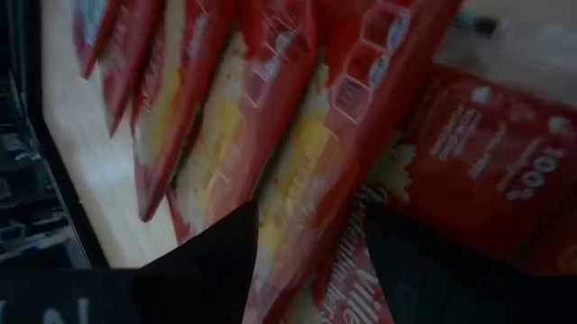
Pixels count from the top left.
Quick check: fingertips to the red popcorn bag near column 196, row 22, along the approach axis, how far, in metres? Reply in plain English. The red popcorn bag near column 196, row 22 lies ahead of the gripper tips, along the gripper axis, by 0.049 metres.
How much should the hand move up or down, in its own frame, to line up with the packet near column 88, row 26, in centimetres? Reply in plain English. The TCP, moving up or down in the gripper's frame to center on the packet near column 88, row 26, needs to go 8.1 centimetres up.
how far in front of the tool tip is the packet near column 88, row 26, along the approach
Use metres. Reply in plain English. The axial distance from the jaws to the packet near column 88, row 26 is 0.160 metres.
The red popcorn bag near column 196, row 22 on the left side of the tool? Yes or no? Yes
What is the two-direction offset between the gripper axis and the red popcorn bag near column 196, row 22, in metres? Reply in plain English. The in-plane displacement from the gripper axis to the red popcorn bag near column 196, row 22 amounts to 0.053 metres to the left and 0.072 metres up.
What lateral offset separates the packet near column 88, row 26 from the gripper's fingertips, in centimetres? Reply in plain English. The off-center distance of the packet near column 88, row 26 from the gripper centerline is 17.4 centimetres to the left.
